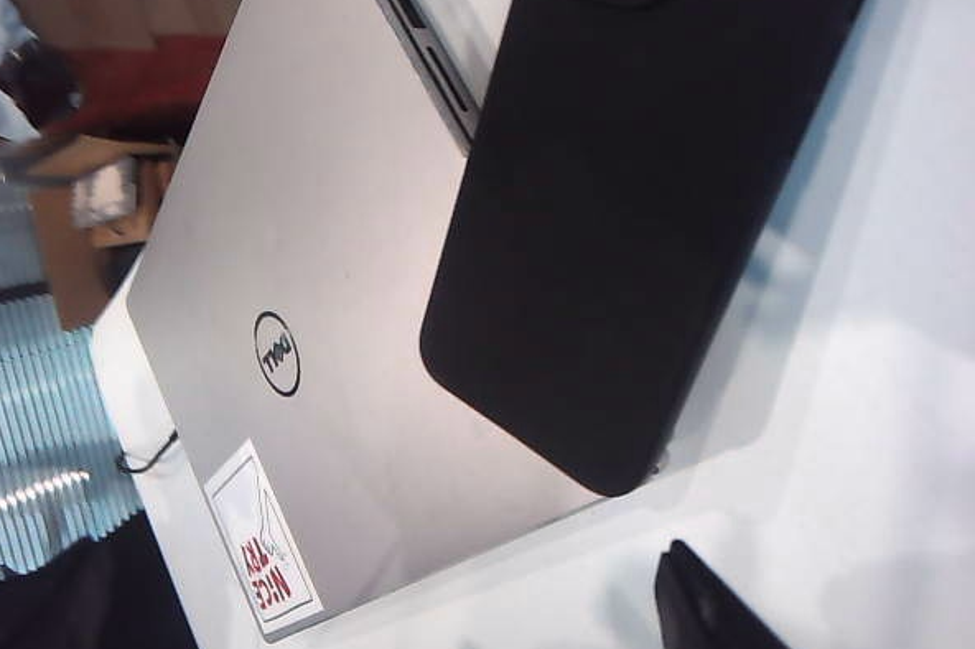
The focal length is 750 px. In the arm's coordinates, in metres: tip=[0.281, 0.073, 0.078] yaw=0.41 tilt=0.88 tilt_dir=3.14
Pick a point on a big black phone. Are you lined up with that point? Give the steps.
Big black phone: at (684, 14)
Where the gripper would land if lowered vertically: (822, 360)
Gap right in the image ≈ -0.034 m
Gap up in the image ≈ 0.078 m
Image right, in the arm's axes = (cos(yaw), sin(yaw)) = (cos(0.41), sin(0.41)) = (0.917, 0.399)
Image up, in the arm's axes = (-sin(yaw), cos(yaw)) = (-0.399, 0.917)
Move = gap right × image right + gap up × image up = -0.034 × (0.917, 0.399) + 0.078 × (-0.399, 0.917) = (-0.062, 0.058) m
Target = tip + move = (0.281, 0.073) + (-0.062, 0.058) = (0.219, 0.131) m
Distance to move = √((-0.062)² + 0.058²) = 0.085 m
Lined up (within 0.02 m)? 0.085 ≥ 0.02, so no
